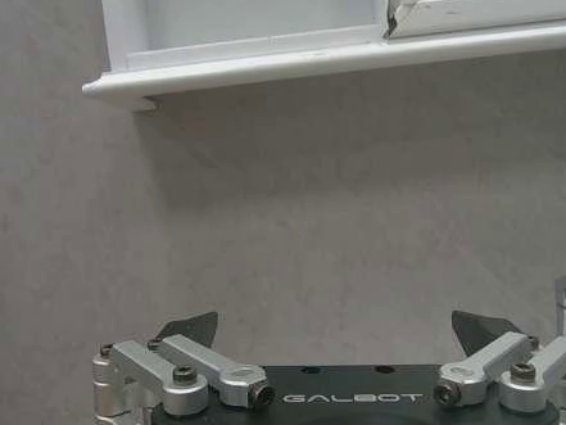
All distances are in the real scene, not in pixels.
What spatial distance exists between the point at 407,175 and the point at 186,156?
0.865 feet

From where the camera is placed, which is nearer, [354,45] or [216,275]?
[354,45]

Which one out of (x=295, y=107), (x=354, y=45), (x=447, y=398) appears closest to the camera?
(x=447, y=398)

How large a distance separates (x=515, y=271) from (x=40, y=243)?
579mm

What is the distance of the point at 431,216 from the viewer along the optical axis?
0.594 meters

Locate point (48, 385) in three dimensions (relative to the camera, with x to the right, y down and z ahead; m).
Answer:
(-0.293, 0.216, 0.645)

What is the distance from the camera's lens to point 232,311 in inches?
24.41

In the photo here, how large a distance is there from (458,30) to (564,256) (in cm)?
30.5

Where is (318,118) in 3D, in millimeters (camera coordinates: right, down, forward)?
(43, -111, 594)

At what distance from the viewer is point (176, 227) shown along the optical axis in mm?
617

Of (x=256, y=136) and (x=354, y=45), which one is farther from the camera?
(x=256, y=136)

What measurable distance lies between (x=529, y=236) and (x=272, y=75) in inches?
14.16

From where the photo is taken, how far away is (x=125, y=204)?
2.032ft

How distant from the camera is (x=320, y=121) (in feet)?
1.949

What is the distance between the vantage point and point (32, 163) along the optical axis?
0.626 meters

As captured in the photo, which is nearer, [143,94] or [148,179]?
[143,94]

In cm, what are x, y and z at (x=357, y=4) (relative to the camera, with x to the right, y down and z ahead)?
(8.7, -24.3, 58.0)

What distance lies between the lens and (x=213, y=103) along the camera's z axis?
60.1 centimetres

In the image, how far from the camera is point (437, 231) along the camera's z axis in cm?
59.5

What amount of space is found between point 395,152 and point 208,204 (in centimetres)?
23.2

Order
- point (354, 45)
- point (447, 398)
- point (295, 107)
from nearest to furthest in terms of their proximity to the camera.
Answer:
point (447, 398) < point (354, 45) < point (295, 107)

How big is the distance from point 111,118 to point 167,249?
171mm

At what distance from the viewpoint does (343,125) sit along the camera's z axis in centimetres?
59.2
